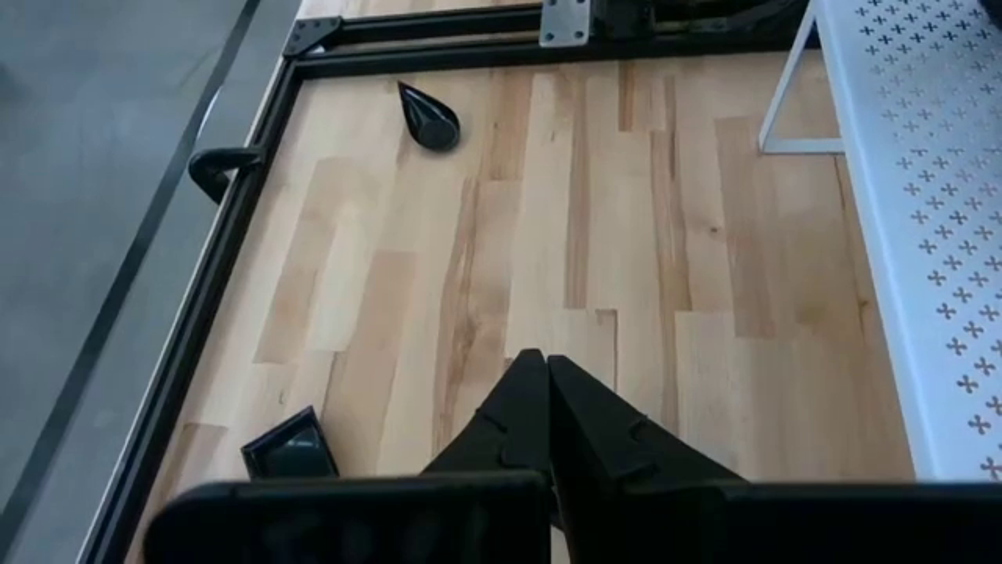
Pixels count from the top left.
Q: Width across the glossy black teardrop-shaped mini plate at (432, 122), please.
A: 0.045 meters
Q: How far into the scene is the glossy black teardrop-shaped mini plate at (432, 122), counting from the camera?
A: 0.505 meters
